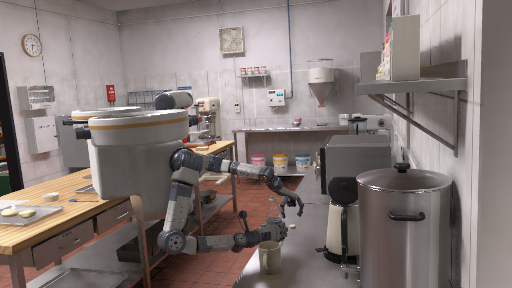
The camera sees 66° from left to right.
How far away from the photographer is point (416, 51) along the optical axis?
91.6 cm

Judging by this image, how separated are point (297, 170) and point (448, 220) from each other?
202.50 inches

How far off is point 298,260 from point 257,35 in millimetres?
5366

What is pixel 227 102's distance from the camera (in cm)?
669.8

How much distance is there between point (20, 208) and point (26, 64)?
136.51 inches

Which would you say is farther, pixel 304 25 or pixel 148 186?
pixel 304 25

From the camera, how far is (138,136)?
1.06 m

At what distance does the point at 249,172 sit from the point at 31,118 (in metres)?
4.36

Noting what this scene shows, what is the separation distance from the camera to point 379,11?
229.56 inches

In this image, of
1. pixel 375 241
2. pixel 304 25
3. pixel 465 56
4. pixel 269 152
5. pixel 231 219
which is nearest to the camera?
pixel 465 56

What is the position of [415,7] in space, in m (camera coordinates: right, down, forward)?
(0.729, -0.624, 1.804)

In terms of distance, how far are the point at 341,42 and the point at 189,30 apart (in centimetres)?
254.3

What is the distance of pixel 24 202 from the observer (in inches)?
100.59

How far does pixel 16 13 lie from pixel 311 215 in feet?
16.19

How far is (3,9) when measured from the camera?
4.84 metres

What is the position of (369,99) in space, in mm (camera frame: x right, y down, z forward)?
(1742, -683, 6062)

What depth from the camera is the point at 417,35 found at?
91.0 centimetres

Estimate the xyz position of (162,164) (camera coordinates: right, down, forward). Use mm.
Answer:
(-335, 73, 1415)

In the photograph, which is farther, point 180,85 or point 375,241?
point 180,85

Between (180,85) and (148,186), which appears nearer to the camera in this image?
(148,186)

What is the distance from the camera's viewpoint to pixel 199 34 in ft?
21.81

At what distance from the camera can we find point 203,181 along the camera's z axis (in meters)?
6.61

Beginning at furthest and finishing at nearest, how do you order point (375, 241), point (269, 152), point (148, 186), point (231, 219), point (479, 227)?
point (269, 152)
point (231, 219)
point (148, 186)
point (375, 241)
point (479, 227)
